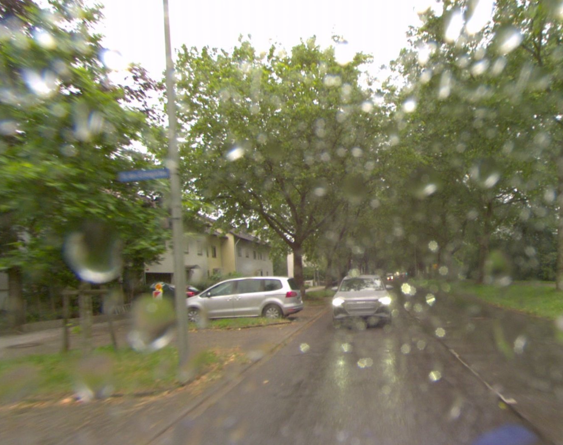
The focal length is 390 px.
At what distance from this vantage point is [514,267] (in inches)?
1521

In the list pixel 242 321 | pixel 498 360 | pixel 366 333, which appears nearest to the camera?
pixel 498 360

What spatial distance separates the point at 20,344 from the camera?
12948 mm

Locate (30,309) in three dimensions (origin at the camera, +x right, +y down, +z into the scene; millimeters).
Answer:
(-8860, 3350, 16249)

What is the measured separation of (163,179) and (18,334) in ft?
35.9

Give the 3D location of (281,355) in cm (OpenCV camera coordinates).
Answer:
(5, 294, 847)

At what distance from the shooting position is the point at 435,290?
31.6m

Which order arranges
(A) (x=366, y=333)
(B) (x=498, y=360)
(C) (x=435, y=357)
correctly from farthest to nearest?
(A) (x=366, y=333) > (C) (x=435, y=357) > (B) (x=498, y=360)

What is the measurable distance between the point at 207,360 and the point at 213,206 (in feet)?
65.3

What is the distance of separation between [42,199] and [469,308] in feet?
49.3

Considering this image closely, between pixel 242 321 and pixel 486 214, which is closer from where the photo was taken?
pixel 242 321

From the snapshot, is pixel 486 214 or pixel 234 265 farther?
pixel 234 265

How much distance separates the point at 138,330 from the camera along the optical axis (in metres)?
14.5

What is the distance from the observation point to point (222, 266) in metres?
46.2

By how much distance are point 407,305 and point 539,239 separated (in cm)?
3342

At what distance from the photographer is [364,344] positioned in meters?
9.02

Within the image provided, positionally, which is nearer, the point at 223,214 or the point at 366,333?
the point at 366,333

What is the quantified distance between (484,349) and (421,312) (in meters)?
8.24

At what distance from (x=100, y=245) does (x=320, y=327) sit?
7532mm

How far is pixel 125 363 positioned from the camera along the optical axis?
24.8ft

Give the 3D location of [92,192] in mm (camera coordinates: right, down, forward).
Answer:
(-3250, -458, 8089)

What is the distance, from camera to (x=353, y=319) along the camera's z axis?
10954 mm

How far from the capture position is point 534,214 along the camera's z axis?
39420 millimetres
